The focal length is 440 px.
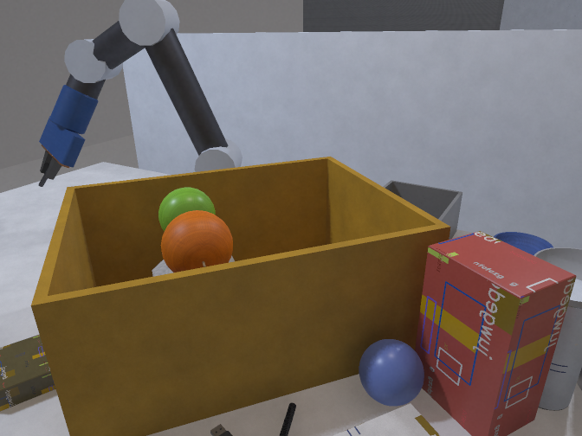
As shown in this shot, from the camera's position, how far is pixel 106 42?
0.808 metres

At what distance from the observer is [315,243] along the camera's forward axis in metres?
0.768

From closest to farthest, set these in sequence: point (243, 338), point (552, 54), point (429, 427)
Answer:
point (429, 427) < point (243, 338) < point (552, 54)

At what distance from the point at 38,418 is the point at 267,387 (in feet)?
0.782

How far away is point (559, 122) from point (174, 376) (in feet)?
2.671

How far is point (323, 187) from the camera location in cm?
73.0

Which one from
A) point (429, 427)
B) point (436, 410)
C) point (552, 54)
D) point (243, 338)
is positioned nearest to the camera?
point (429, 427)

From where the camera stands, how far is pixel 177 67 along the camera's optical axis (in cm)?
78.5

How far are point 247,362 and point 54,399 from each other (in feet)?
0.727

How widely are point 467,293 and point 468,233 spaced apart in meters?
0.483

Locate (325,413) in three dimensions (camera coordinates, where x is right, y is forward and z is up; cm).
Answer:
(3.5, 45.3, -20.3)

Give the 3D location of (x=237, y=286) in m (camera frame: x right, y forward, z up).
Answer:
(-0.049, 0.401, -0.064)

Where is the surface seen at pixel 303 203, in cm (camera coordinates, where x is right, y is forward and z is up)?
(2.0, 72.9, 2.4)

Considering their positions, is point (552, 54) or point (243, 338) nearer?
point (243, 338)

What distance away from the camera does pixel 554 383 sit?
0.436 m

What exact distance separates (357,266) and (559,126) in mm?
629

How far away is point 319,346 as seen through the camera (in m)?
0.465

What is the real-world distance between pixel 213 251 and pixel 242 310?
0.077m

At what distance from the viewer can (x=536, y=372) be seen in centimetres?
40.6

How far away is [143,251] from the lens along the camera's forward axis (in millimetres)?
661

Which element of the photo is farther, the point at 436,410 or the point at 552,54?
the point at 552,54

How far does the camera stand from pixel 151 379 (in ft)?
1.333

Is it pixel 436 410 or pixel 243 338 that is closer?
pixel 243 338
